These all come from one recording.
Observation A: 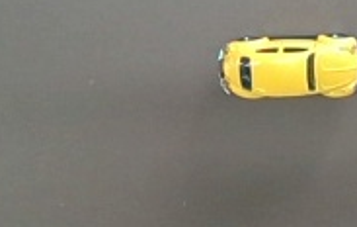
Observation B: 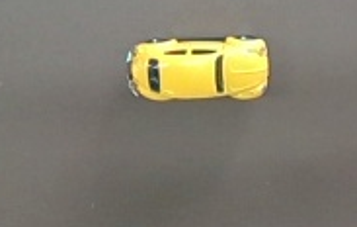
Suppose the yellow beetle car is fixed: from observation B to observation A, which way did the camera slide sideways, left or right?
left
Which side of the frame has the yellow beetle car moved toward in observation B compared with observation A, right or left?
left
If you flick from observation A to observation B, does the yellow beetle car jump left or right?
left
